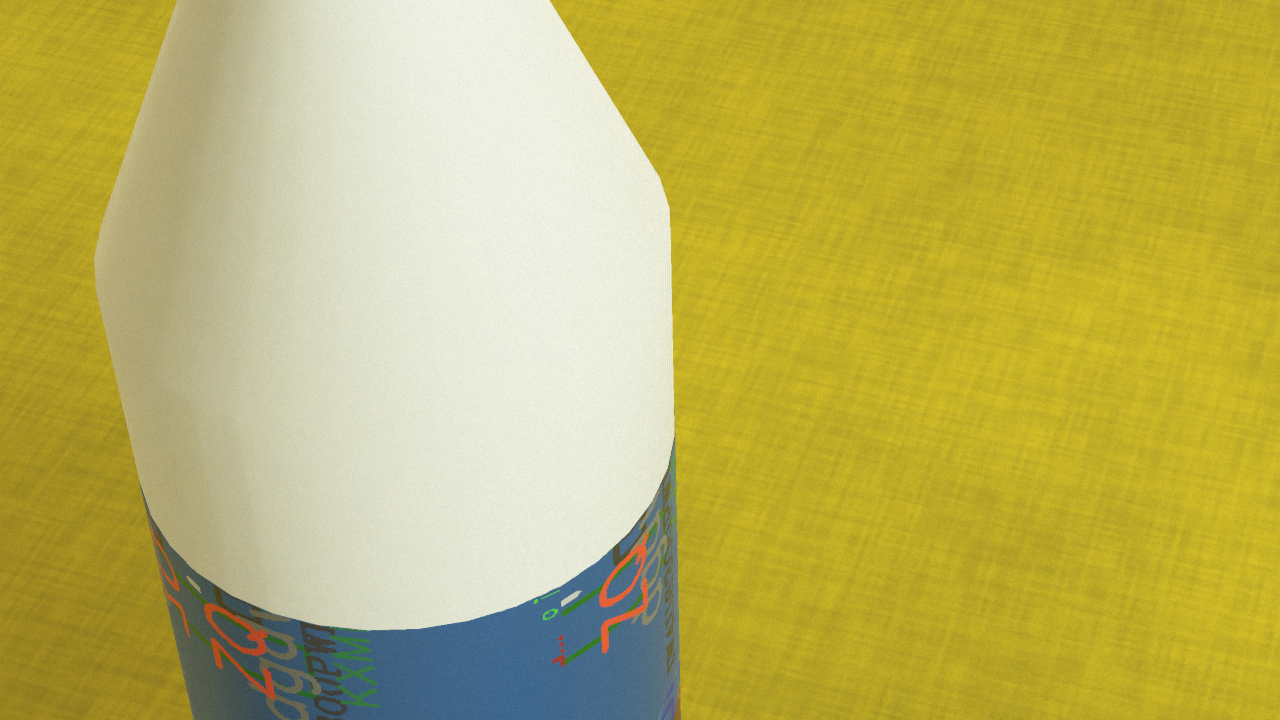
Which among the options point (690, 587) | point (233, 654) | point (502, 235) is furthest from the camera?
point (690, 587)

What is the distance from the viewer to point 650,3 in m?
0.690

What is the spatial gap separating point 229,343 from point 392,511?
30 mm

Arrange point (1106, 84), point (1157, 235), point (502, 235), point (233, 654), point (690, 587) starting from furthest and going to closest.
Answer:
point (1106, 84) → point (1157, 235) → point (690, 587) → point (233, 654) → point (502, 235)

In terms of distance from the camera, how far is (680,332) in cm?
59.3

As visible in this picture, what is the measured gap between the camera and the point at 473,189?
300mm

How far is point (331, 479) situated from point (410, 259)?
3.1cm

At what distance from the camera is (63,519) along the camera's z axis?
0.554 m

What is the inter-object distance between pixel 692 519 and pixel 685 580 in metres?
0.018

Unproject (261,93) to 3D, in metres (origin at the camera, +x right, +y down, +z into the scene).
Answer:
(-0.044, -0.031, 0.294)

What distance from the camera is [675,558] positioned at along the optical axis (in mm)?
371

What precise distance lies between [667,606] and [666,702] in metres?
0.020

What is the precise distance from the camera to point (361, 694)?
34.1 cm

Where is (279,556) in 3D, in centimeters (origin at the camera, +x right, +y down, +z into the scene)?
(-4.6, 2.5, 32.5)

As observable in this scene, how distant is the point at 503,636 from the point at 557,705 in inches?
0.79

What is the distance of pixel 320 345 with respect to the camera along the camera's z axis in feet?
0.994

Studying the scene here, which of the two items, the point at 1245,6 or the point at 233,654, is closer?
the point at 233,654

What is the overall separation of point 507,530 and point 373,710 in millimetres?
37

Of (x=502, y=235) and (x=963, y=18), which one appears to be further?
(x=963, y=18)

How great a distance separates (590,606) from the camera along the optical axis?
13.54 inches

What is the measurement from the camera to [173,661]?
524 mm

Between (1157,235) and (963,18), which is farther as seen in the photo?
(963,18)

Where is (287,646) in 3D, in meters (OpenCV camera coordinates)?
(-0.047, 0.038, 0.338)
